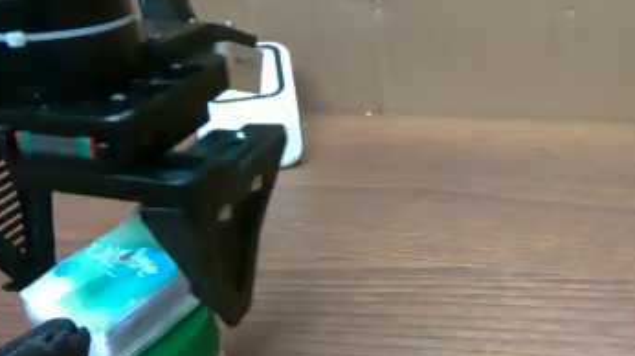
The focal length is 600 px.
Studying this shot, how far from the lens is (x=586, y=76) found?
560mm

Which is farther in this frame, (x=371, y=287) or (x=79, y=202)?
(x=79, y=202)

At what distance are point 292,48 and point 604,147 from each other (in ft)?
1.128

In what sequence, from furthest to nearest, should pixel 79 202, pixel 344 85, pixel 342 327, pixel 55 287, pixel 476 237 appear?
pixel 344 85, pixel 79 202, pixel 476 237, pixel 342 327, pixel 55 287

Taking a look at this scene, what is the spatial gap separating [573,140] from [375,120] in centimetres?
21.0

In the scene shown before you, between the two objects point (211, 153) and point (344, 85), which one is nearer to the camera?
point (211, 153)

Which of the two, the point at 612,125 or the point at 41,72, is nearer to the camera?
the point at 41,72

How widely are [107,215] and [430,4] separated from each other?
14.01 inches

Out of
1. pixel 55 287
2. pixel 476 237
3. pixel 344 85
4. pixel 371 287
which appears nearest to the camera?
pixel 55 287

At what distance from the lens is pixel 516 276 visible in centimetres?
38.8

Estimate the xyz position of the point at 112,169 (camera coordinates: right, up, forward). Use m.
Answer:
(-0.061, 0.003, 0.193)

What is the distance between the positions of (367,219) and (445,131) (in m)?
0.172

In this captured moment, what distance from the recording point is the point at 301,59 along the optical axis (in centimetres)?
66.2

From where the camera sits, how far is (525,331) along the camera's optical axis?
34.5cm

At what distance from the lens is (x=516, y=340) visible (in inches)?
13.39

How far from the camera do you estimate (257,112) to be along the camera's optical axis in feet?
1.787

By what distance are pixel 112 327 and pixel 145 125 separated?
0.086m

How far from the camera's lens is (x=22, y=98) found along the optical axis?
0.204m

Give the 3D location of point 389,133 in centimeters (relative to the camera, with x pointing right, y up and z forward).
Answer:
(7.6, 4.7, 61.1)

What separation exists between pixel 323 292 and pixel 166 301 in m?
0.166

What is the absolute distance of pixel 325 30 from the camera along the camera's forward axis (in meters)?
0.635

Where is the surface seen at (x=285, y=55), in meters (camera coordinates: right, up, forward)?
(-0.030, 0.122, 0.597)

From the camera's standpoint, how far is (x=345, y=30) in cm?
62.7
